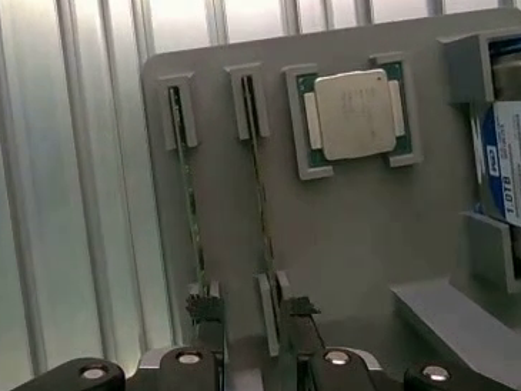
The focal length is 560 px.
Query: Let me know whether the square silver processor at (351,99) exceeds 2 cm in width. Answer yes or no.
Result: Yes.
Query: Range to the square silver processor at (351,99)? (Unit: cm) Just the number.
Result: 28.6
